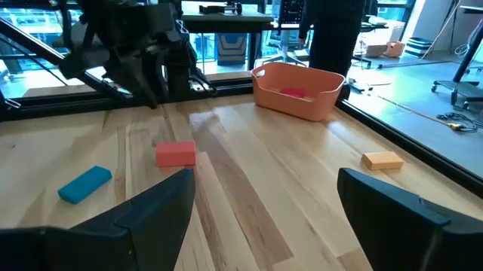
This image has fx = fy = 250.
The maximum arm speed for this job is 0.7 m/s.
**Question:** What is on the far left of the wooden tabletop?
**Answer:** A blue block

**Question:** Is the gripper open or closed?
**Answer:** Open

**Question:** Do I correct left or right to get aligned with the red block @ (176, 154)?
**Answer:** To center on the red block @ (176, 154), the arm must translate left.

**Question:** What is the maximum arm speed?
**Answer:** The maximum arm speed is 0.7 m/s.

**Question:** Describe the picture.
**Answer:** A gripper's dark fingers are over a wooden tabletop with a few colored blocks and an orange-pink bin, with a dark robotic device and an office-like room behind.

